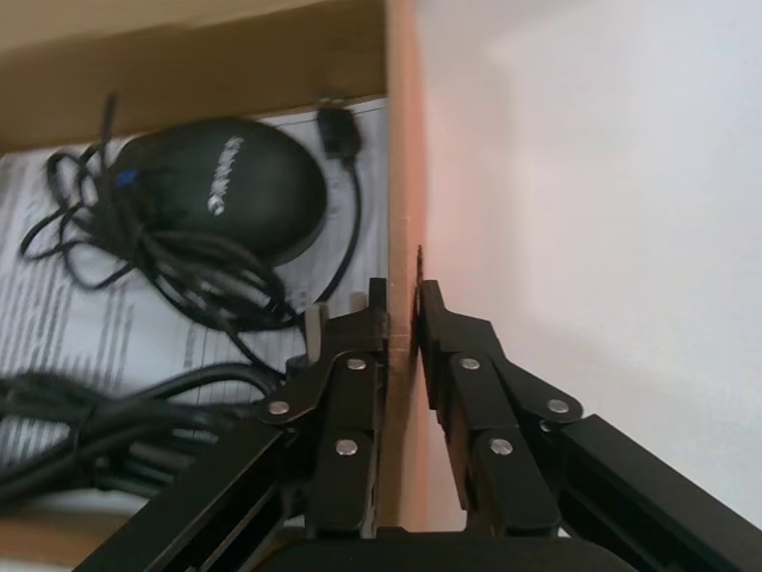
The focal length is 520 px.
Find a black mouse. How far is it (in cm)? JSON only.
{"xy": [223, 178], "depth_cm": 18.4}
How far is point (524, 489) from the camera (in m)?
0.08
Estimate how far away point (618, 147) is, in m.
0.18
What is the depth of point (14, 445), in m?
0.21
